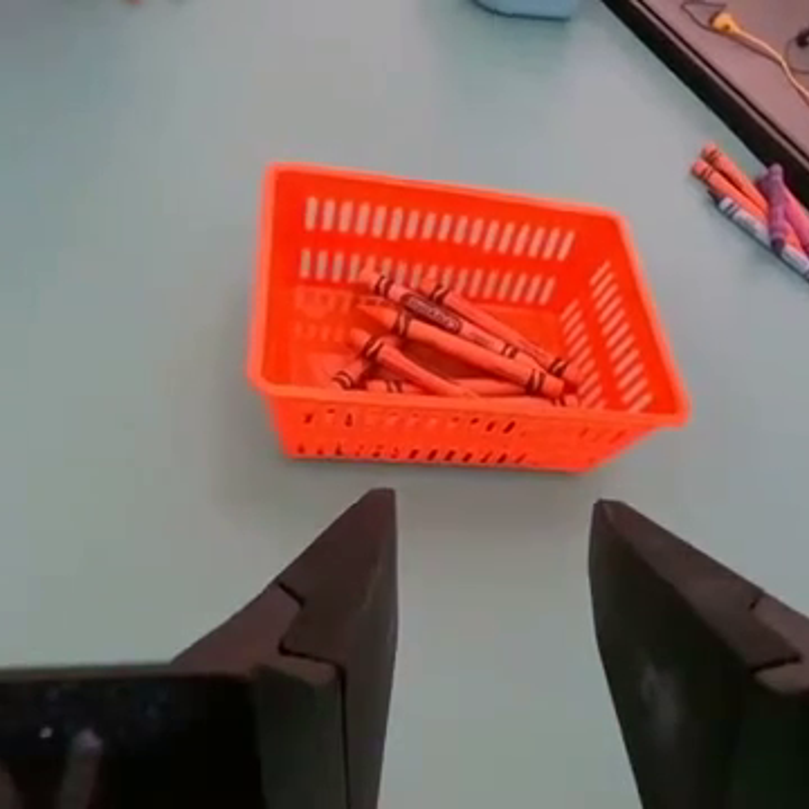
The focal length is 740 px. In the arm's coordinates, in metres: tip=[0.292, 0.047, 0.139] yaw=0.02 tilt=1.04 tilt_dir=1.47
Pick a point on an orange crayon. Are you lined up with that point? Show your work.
Orange crayon: at (380, 351)
Going straight down, the gripper lands at: (370, 755)
Gap right in the picture ≈ -0.006 m
Gap up in the picture ≈ 0.141 m
Picture right, in the arm's axes = (cos(yaw), sin(yaw)) = (cos(0.02), sin(0.02)) = (1.000, 0.020)
Picture up, in the arm's axes = (-sin(yaw), cos(yaw)) = (-0.020, 1.000)
Move = gap right · picture right + gap up · picture up = -0.006 · (1.000, 0.020) + 0.141 · (-0.020, 1.000) = (-0.009, 0.141) m
New position = tip + move = (0.292, 0.047) + (-0.009, 0.141) = (0.283, 0.188) m
Distance to move = √((-0.009)² + 0.141²) = 0.141 m
Lined up (within 0.02 m)? 0.141 ≥ 0.02, so no
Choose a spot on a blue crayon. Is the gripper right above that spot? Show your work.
Blue crayon: at (744, 221)
Going straight down, the gripper lands at: (370, 755)
Gap right in the picture ≈ 0.204 m
Gap up in the picture ≈ 0.297 m
Picture right, in the arm's axes = (cos(yaw), sin(yaw)) = (cos(0.02), sin(0.02)) = (1.000, 0.020)
Picture up, in the arm's axes = (-sin(yaw), cos(yaw)) = (-0.020, 1.000)
Move = gap right · picture right + gap up · picture up = 0.204 · (1.000, 0.020) + 0.297 · (-0.020, 1.000) = (0.198, 0.301) m
New position = tip + move = (0.292, 0.047) + (0.198, 0.301) = (0.490, 0.348) m
Distance to move = √(0.198² + 0.301²) = 0.360 m
Lined up (within 0.02 m)? 0.360 ≥ 0.02, so no
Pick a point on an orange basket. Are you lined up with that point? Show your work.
Orange basket: at (535, 257)
Going straight down, the gripper lands at: (370, 755)
Gap right in the picture ≈ 0.059 m
Gap up in the picture ≈ 0.199 m
Picture right, in the arm's axes = (cos(yaw), sin(yaw)) = (cos(0.02), sin(0.02)) = (1.000, 0.020)
Picture up, in the arm's axes = (-sin(yaw), cos(yaw)) = (-0.020, 1.000)
Move = gap right · picture right + gap up · picture up = 0.059 · (1.000, 0.020) + 0.199 · (-0.020, 1.000) = (0.055, 0.200) m
New position = tip + move = (0.292, 0.047) + (0.055, 0.200) = (0.347, 0.247) m
Distance to move = √(0.055² + 0.200²) = 0.207 m
Lined up (within 0.02 m)? 0.207 ≥ 0.02, so no
